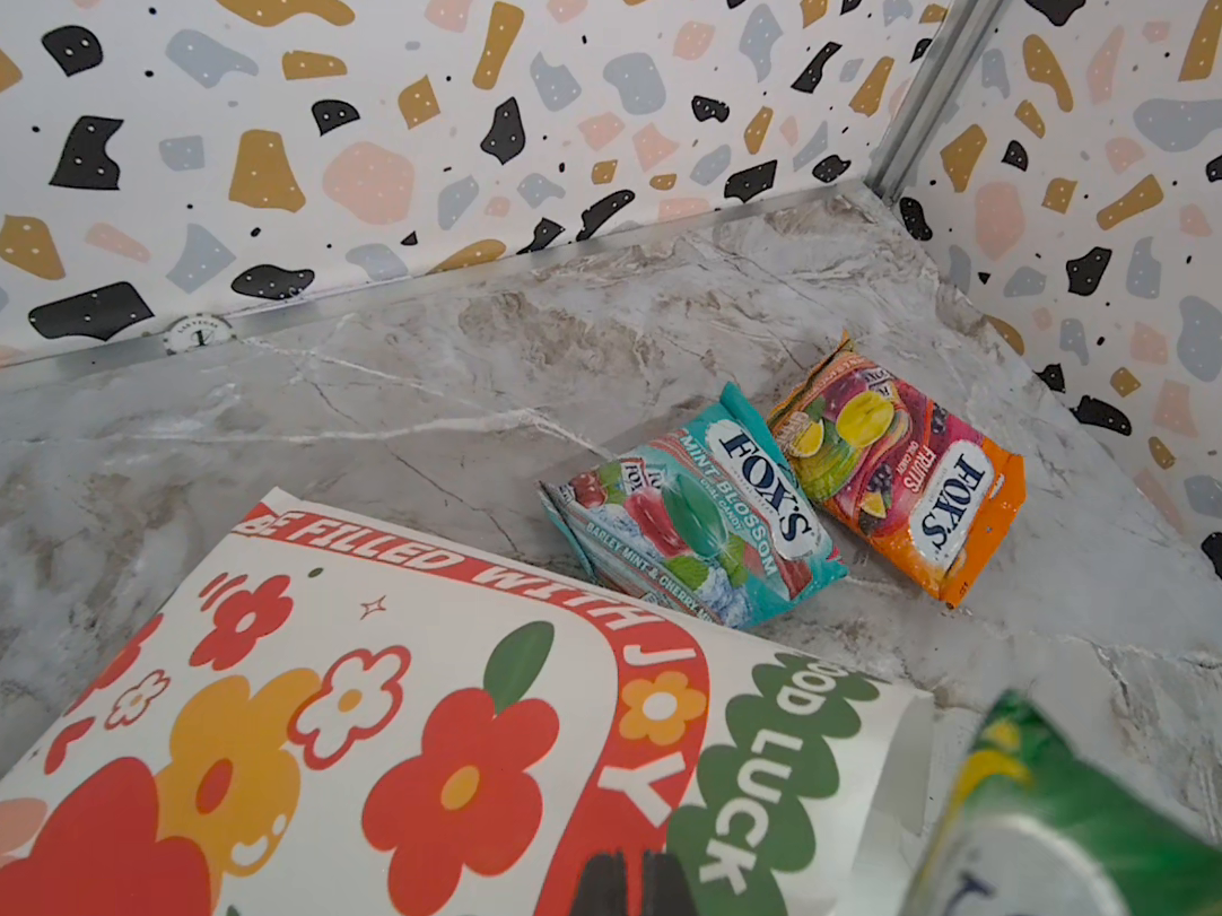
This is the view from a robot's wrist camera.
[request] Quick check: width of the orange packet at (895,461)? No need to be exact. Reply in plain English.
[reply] It measures about 0.16 m.
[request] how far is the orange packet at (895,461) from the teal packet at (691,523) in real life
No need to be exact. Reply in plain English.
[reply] Roughly 0.15 m in a straight line.
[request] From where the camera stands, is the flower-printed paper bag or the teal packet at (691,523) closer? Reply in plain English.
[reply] It's the flower-printed paper bag.
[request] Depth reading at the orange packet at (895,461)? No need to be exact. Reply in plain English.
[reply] Close to 0.49 m.
